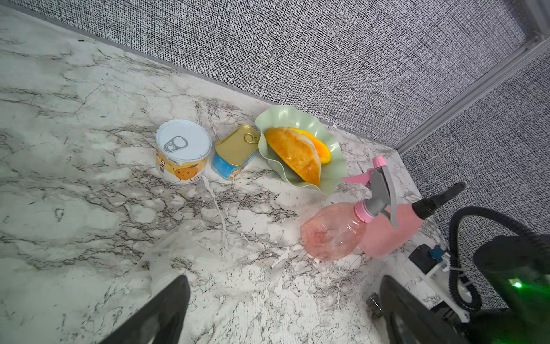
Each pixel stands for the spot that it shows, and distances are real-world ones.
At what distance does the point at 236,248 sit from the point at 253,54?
418 millimetres

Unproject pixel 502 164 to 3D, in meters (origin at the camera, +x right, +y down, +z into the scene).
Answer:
(0.656, -0.031, 0.561)

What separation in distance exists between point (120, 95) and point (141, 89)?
3.6 cm

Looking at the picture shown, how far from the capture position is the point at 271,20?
41.9 centimetres

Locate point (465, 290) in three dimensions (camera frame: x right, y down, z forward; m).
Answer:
(0.250, 0.146, 0.257)

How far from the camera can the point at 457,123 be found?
0.675 metres

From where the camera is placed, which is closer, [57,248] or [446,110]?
[57,248]

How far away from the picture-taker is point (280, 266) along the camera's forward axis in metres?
0.308

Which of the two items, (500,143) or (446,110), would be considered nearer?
(500,143)

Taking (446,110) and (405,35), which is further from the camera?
(446,110)

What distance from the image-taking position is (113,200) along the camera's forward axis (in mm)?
244

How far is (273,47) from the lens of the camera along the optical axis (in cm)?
46.0

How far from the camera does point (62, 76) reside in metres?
0.293

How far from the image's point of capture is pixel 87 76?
0.312 meters

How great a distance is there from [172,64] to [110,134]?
0.745ft

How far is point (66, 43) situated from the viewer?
0.325 meters

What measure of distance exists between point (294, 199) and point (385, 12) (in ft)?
1.444

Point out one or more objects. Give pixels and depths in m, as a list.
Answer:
- pale nozzle (169, 256): 0.244 m
